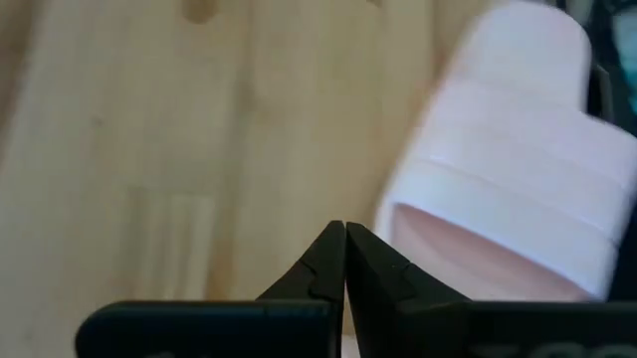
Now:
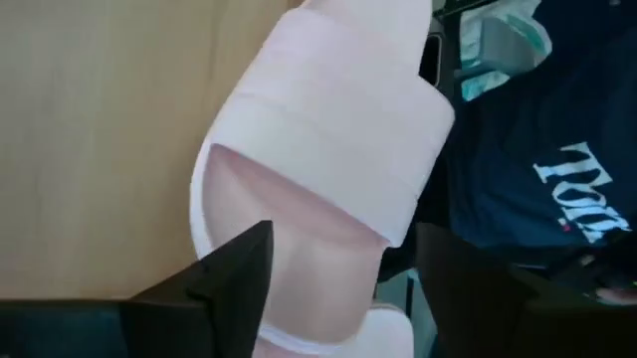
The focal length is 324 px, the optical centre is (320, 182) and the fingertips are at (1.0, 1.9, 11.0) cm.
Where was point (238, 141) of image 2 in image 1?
[417, 199]
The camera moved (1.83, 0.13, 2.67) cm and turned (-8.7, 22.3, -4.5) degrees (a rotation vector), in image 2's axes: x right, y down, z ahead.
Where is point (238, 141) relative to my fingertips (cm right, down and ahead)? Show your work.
Same point in image 1: (417, 199)
Lens distortion: small
With the camera's turn undone = (417, 199) rotated by (8.7, -22.3, 4.5) degrees = (288, 152)
Disparity in x = 288 - 238 = 50 px
Pixels from centre = 288 - 320 = -32 px
Depth = (focal length * move right - pixels from centre * move ahead) / disparity = (324 * 1.83 - (-32) * 2.67) / 50 = (592.92 - (-85.44)) / 50 = 678.36 / 50 = 13.6 cm
Right of the camera = (x - centre x) * depth / focal length = (238 - 320) * 13.6 / 324 = -3.4 cm
Down from the camera = (y - centre y) * depth / focal length = (141 - 182) * 13.6 / 324 = -1.7 cm
Offset = (right, down, depth) - fingertips = (-3.4, -1.7, 13.6) - (1.0, 1.9, 11.0) = (-4.4, -3.6, 2.6) cm
Would closing now pinch that exact spot? no
